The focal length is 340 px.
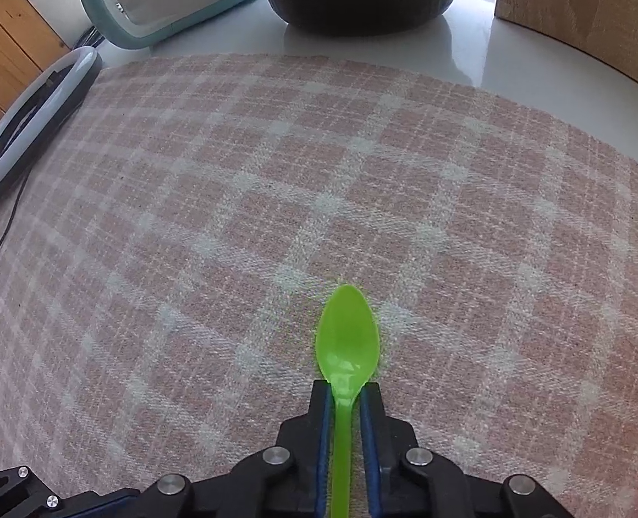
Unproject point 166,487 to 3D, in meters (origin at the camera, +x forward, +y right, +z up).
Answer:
(0.059, -0.037, -0.051)

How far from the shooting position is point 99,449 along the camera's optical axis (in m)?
0.133

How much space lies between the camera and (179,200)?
0.583 feet

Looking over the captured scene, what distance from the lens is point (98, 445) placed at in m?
0.134

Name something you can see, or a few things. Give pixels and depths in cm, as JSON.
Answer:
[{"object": "green spoon", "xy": [346, 360], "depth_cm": 12.2}]

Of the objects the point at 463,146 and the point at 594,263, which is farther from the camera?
the point at 463,146

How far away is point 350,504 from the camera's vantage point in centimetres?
10.6

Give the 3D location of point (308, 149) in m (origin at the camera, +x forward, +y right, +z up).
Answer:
(0.172, -0.006, 0.058)

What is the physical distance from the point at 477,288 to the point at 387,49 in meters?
0.176

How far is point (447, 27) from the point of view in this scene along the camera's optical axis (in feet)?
0.676

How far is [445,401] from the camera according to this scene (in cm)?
11.4

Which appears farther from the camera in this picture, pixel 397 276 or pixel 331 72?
pixel 331 72

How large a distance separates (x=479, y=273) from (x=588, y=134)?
0.128 m

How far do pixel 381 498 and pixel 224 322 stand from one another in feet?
0.339

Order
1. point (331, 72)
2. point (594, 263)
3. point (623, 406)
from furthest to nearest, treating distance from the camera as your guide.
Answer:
1. point (331, 72)
2. point (594, 263)
3. point (623, 406)

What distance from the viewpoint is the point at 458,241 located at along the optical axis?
5.40 inches

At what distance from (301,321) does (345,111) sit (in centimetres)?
11.8

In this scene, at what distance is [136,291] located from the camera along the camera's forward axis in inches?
6.38
